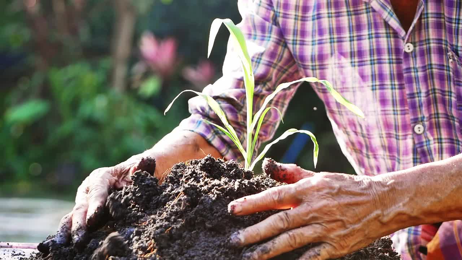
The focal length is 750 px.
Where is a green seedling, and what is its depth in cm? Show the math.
Pixel: (250, 95)
Endpoints: (208, 42), (316, 161)
Size in pixels = sqrt((316 - 208)^2 + (161 - 42)^2) = 161 px
Physical size ≈ 18.5 cm
Distance from the camera = focal length * physical size / size in pixels = 750 * 18.5 / 161 = 86.2 cm
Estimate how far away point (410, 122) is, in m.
0.980
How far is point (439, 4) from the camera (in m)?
0.936
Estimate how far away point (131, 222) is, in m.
0.784
